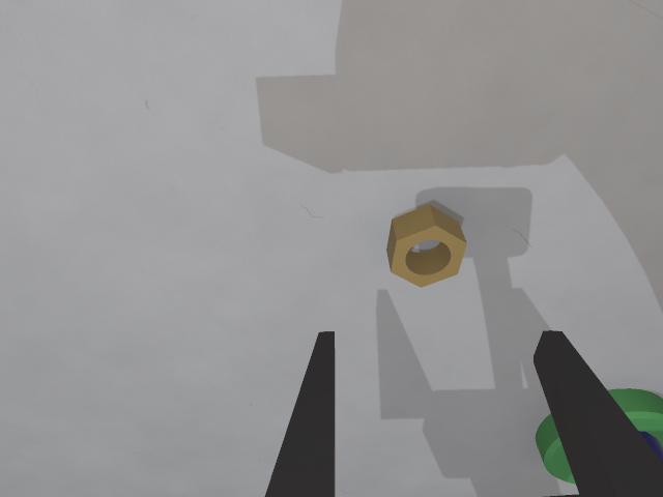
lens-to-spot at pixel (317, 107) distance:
8.1 inches
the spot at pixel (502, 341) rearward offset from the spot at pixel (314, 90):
3.8 inches
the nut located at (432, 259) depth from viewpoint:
9.8 inches
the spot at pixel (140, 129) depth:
8.2 inches
